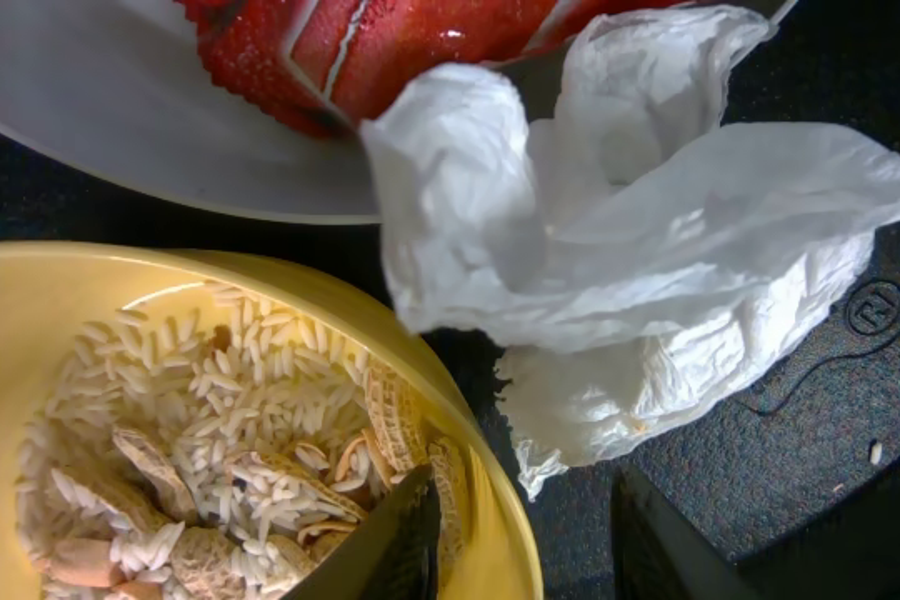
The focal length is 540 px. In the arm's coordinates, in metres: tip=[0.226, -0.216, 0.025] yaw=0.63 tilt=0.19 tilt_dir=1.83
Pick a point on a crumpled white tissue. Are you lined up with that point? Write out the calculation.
Crumpled white tissue: pixel (664, 217)
Where the gripper would land: (523, 492)
Gap right in the picture ≈ 0.015 m
Gap up in the picture ≈ 0.051 m
Picture right, in the arm's axes = (cos(yaw), sin(yaw)) = (cos(0.63), sin(0.63)) = (0.808, 0.589)
Picture up, in the arm's axes = (-sin(yaw), cos(yaw)) = (-0.589, 0.808)
Move = gap right × picture right + gap up × picture up = 0.015 × (0.808, 0.589) + 0.051 × (-0.589, 0.808) = (-0.018, 0.050) m
Target = tip + move = (0.226, -0.216) + (-0.018, 0.050) = (0.208, -0.166) m
Distance to move = √((-0.018)² + 0.050²) = 0.053 m
Lined up (within 0.02 m)? 0.053 ≥ 0.02, so no
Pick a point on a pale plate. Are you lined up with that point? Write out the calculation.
Pale plate: pixel (130, 142)
Where the gripper would land: (523, 492)
Gap right in the picture ≈ -0.064 m
Gap up in the picture ≈ 0.059 m
Picture right, in the arm's axes = (cos(yaw), sin(yaw)) = (cos(0.63), sin(0.63)) = (0.808, 0.589)
Picture up, in the arm's axes = (-sin(yaw), cos(yaw)) = (-0.589, 0.808)
Move = gap right × picture right + gap up × picture up = -0.064 × (0.808, 0.589) + 0.059 × (-0.589, 0.808) = (-0.086, 0.010) m
Target = tip + move = (0.226, -0.216) + (-0.086, 0.010) = (0.140, -0.206) m
Distance to move = √((-0.086)² + 0.010²) = 0.087 m
Lined up (within 0.02 m)? 0.087 ≥ 0.02, so no
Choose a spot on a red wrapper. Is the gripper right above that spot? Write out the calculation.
Red wrapper: pixel (379, 40)
Where the gripper would land: (523, 492)
Gap right in the picture ≈ -0.022 m
Gap up in the picture ≈ 0.074 m
Picture right, in the arm's axes = (cos(yaw), sin(yaw)) = (cos(0.63), sin(0.63)) = (0.808, 0.589)
Picture up, in the arm's axes = (-sin(yaw), cos(yaw)) = (-0.589, 0.808)
Move = gap right × picture right + gap up × picture up = -0.022 × (0.808, 0.589) + 0.074 × (-0.589, 0.808) = (-0.061, 0.047) m
Target = tip + move = (0.226, -0.216) + (-0.061, 0.047) = (0.165, -0.169) m
Distance to move = √((-0.061)² + 0.047²) = 0.077 m
Lined up (within 0.02 m)? 0.077 ≥ 0.02, so no
